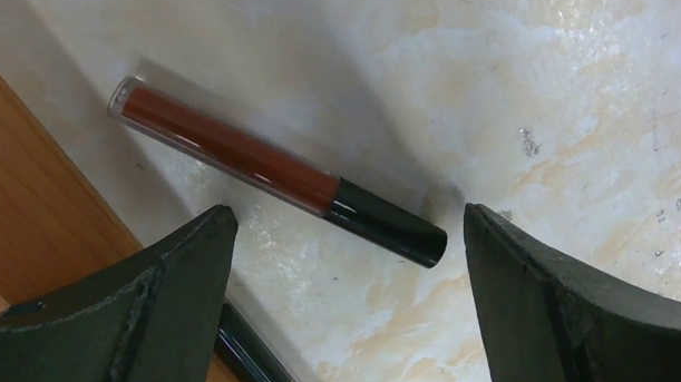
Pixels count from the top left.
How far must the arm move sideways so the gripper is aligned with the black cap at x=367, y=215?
0.6 cm right
